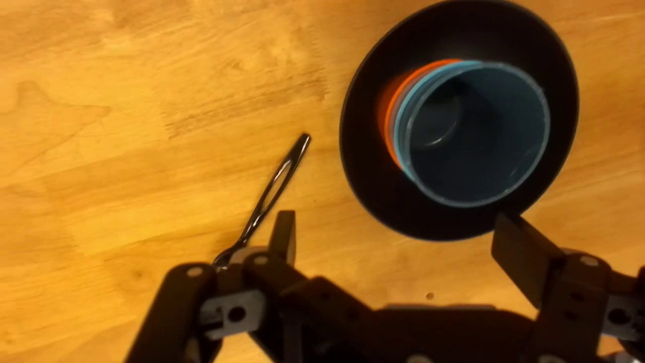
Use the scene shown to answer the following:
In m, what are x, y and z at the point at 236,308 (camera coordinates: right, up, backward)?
(-0.027, -0.038, -0.114)

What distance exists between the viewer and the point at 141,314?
13.94 inches

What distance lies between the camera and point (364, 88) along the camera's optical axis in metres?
0.250

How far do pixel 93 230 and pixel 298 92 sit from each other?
0.213 m

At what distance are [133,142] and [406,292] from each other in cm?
29.0

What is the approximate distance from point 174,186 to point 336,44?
0.179 metres

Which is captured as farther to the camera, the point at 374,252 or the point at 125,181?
the point at 374,252

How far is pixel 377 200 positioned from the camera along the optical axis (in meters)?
0.280

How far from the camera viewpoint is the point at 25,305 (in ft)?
1.107

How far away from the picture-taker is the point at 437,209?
30.4 centimetres

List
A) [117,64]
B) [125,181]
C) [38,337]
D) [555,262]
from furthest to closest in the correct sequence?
[38,337], [125,181], [117,64], [555,262]

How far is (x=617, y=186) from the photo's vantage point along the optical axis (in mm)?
361

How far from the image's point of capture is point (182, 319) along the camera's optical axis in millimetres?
89

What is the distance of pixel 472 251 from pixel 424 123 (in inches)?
5.79

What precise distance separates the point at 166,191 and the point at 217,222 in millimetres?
51

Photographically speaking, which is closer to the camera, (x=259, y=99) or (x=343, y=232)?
(x=259, y=99)

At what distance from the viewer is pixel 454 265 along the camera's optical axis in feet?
1.224

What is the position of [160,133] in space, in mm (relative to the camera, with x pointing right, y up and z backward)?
(-132, 40, -299)

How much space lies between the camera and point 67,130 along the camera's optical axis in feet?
0.952

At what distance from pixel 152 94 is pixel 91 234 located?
137 millimetres

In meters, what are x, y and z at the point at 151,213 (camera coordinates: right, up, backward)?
(-0.149, -0.025, -0.321)

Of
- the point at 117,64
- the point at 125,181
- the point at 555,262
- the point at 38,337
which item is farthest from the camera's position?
the point at 38,337
